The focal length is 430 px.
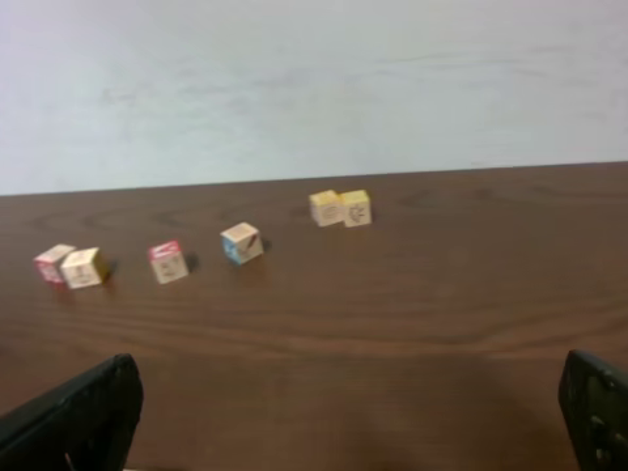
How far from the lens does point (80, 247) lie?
538mm

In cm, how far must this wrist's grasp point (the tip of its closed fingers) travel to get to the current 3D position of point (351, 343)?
24.5

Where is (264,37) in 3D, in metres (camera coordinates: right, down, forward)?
(-0.061, -0.251, 0.539)

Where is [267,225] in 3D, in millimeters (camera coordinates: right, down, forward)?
(-55, -12, 520)

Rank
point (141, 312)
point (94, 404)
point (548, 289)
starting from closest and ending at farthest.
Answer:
point (94, 404), point (548, 289), point (141, 312)

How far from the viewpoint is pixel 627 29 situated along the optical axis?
462 millimetres

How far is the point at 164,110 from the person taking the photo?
61.4 cm

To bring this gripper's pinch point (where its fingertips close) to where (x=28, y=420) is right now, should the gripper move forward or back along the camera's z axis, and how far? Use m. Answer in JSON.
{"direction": "back", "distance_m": 0.027}

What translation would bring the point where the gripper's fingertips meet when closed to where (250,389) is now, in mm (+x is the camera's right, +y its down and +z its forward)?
(-51, 77, 216)

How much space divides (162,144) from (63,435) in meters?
0.62

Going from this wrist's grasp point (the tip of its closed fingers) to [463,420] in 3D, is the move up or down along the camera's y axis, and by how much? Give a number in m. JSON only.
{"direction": "down", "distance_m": 0.082}

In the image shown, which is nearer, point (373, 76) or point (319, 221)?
point (319, 221)

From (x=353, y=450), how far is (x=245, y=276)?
21.8 centimetres

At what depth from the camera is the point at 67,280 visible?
473 mm

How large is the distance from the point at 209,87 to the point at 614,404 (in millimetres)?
594

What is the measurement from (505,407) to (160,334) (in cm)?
28.1

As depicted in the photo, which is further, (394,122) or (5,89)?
(5,89)

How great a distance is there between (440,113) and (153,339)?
0.43 meters

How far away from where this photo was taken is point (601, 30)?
46.7 cm

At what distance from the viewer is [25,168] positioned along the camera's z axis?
0.71 m

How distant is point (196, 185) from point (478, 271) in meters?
0.45

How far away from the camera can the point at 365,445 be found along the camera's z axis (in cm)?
25.9

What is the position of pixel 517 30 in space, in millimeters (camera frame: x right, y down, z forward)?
(241, -242, 483)

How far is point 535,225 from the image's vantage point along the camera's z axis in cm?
43.5

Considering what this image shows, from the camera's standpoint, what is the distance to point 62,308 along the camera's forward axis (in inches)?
17.06

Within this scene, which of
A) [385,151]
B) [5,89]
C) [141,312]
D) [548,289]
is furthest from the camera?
[5,89]
